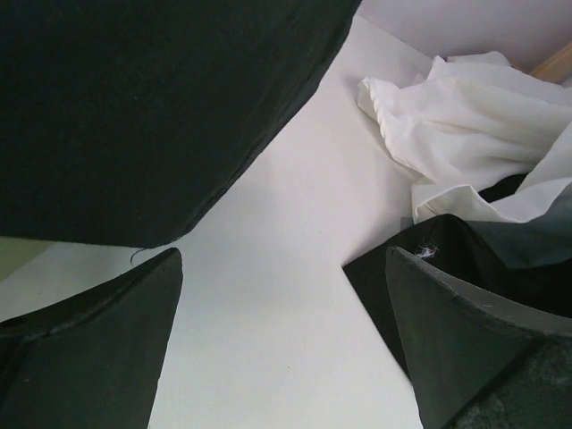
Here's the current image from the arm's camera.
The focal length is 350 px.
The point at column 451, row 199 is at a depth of 0.307 m.
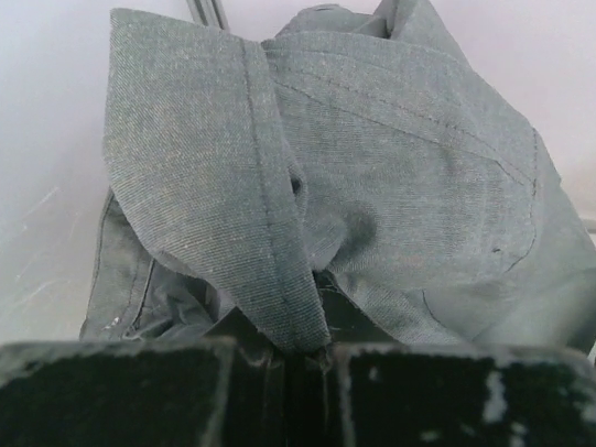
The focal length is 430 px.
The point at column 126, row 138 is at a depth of 0.093 m.
